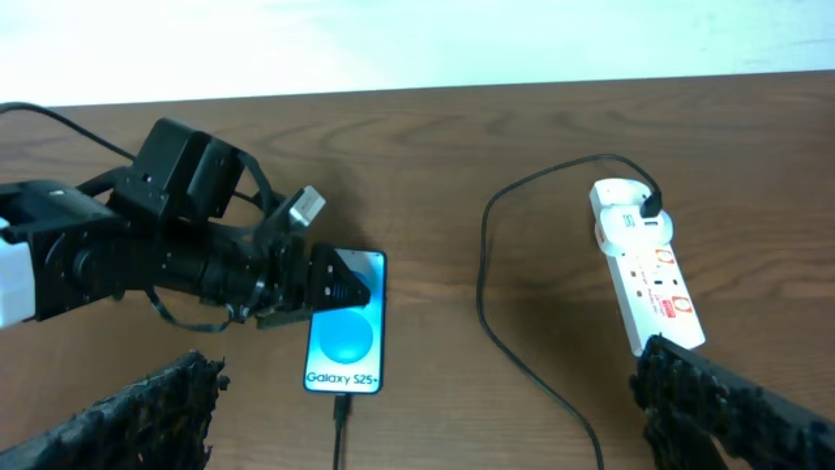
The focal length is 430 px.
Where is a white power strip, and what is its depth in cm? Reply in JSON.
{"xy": [647, 280], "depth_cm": 43.2}
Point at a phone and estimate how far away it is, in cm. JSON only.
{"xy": [343, 370], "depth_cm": 42.8}
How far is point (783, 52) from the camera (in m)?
0.588
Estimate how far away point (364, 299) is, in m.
0.411
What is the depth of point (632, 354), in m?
0.417
